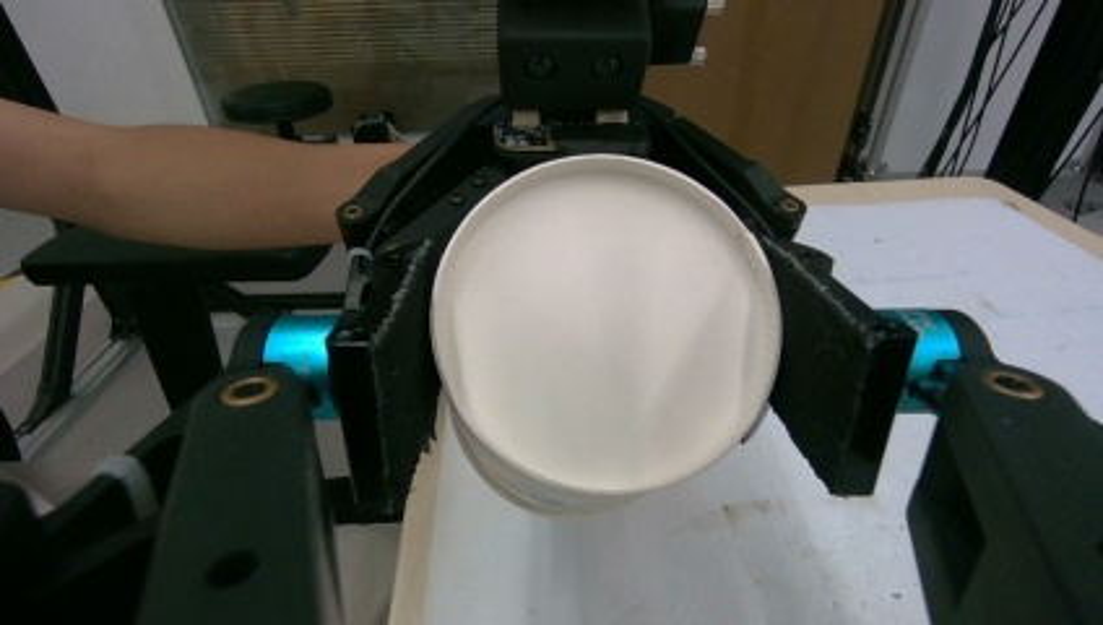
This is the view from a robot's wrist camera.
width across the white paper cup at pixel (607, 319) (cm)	5.6
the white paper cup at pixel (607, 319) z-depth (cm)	9.2
